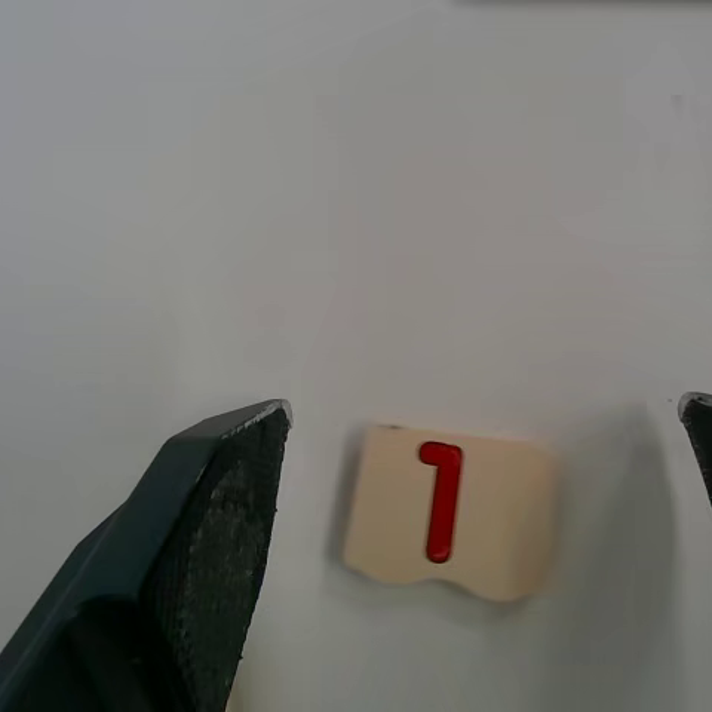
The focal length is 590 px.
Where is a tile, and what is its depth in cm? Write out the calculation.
Position in the image: (448, 511)
Edges: (354, 496), (554, 528)
Size in pixels = sqrt((554 - 354)^2 + (528 - 496)^2) = 203 px
Physical size: about 3.6 cm
Distance from the camera = focal length * physical size / size in pixels = 590 * 3.6 / 203 = 10.5 cm
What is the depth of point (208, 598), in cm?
6.6
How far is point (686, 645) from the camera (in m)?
0.10
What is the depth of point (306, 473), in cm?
10.8
